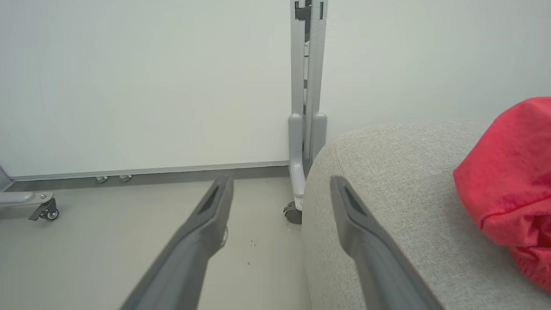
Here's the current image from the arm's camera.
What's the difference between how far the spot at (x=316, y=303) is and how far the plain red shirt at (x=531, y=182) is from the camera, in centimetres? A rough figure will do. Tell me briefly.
17 cm behind.
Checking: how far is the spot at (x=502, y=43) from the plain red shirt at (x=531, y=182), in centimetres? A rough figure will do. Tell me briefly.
About 68 cm, straight-line.
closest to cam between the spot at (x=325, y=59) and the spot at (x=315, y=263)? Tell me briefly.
The closer one is the spot at (x=315, y=263).
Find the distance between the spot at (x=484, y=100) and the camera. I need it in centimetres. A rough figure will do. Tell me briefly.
69 cm from the camera.
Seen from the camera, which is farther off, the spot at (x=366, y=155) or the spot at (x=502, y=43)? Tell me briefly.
The spot at (x=502, y=43) is further.
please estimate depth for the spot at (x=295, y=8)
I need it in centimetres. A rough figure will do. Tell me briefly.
Roughly 55 cm.
